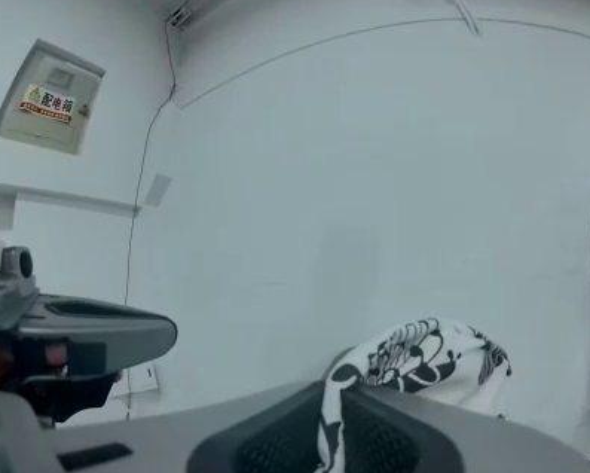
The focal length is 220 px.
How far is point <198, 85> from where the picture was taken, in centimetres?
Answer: The depth is 133.0 cm.
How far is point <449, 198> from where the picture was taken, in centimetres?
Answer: The depth is 65.4 cm.
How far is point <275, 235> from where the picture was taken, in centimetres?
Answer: The depth is 91.6 cm.
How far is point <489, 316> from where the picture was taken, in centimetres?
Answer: The depth is 53.3 cm.
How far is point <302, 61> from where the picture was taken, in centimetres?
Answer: The depth is 101.0 cm.
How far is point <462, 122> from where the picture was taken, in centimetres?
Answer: The depth is 66.3 cm.
